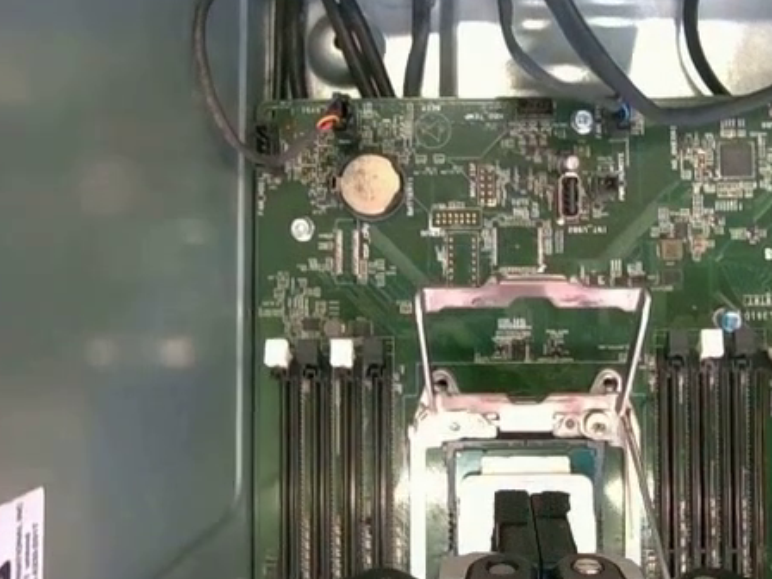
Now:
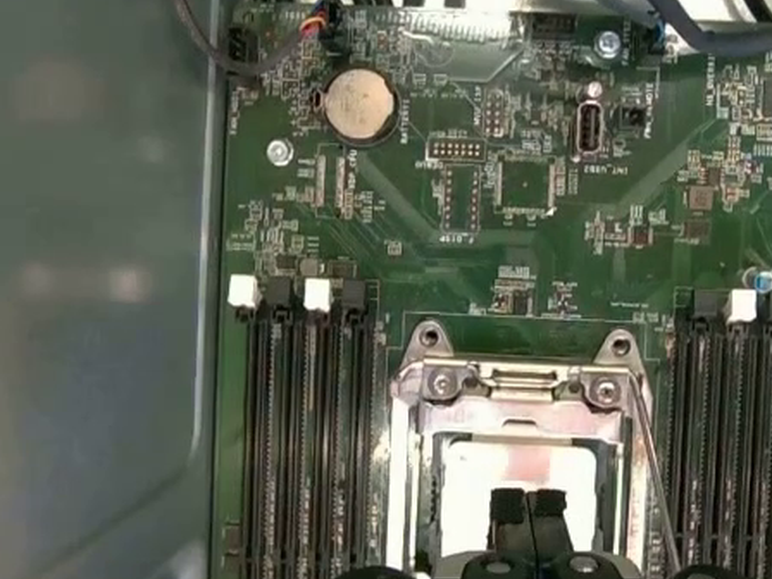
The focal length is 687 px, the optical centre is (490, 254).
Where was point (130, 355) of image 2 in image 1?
[185, 414]
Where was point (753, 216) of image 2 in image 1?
[719, 263]
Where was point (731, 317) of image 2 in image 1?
[703, 354]
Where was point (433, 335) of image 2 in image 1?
[443, 382]
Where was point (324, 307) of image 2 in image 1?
[348, 364]
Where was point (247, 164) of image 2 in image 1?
[274, 241]
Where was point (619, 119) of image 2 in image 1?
[596, 186]
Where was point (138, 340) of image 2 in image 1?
[191, 400]
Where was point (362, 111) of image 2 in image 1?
[373, 190]
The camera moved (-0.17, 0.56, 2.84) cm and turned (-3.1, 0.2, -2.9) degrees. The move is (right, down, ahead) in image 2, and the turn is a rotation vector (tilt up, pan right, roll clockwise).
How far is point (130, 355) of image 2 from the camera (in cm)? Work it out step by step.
Match in image 1: (185, 414)
Lens distortion: small
Corrected for the turn = (185, 414) rotated by (3.1, -0.2, 2.9) degrees = (179, 360)
Disparity in x = 179 − 130 = 49 px
Pixels from centre = 179 − 490 = -311 px
Depth = (focal length × move right − pixels from centre × move ahead) ÷ disparity = (687 × (-0.17) − (-311) × 2.84) ÷ 49 = (-116.79 − (-883.24)) ÷ 49 = 766.45 ÷ 49 = 15.6 cm
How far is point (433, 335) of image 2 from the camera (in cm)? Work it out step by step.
Match in image 1: (443, 382)
Lens distortion: small
Corrected for the turn = (443, 382) rotated by (3.1, -0.2, 2.9) degrees = (436, 341)
Disparity in y = 341 − 335 = 6 px, too small to triangulate
Depth ≈ 20.1 cm
